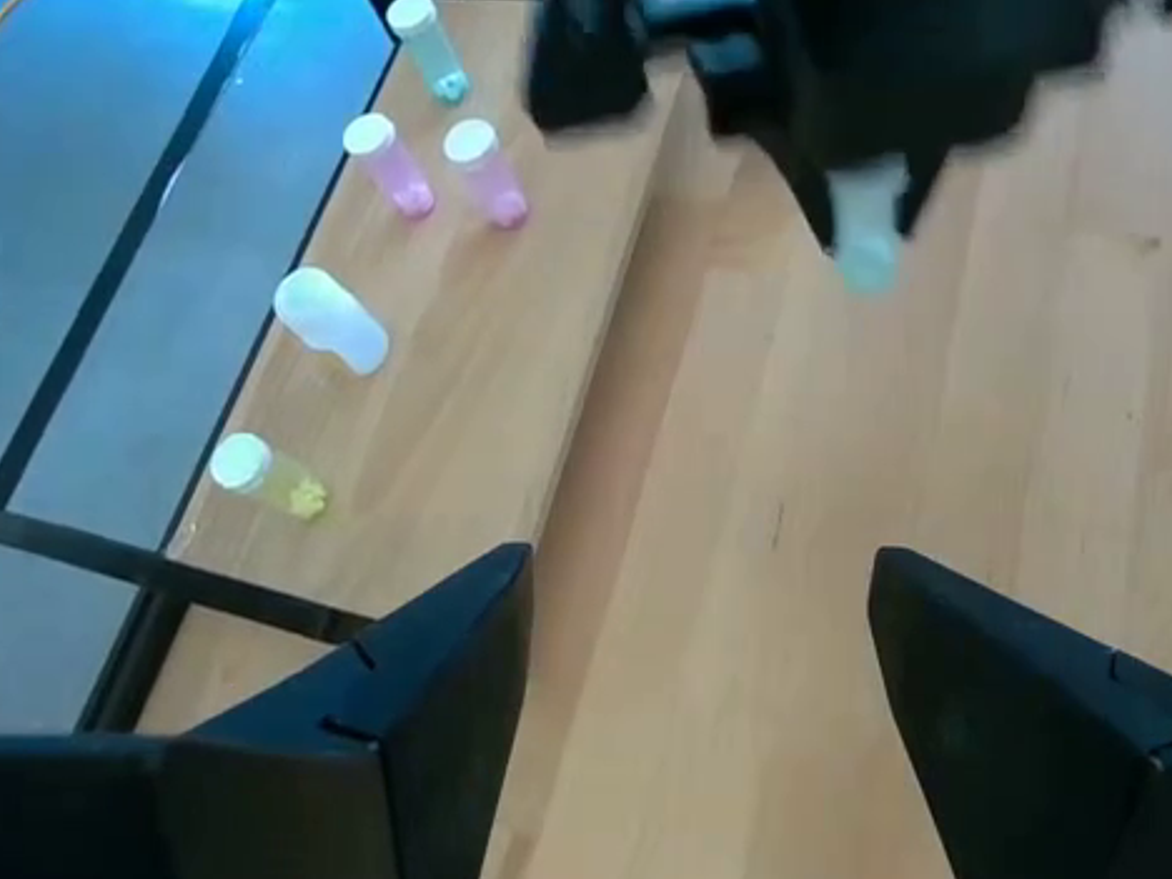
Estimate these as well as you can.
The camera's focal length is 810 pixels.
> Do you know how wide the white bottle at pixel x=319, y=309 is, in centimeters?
Around 3.4 centimeters across.
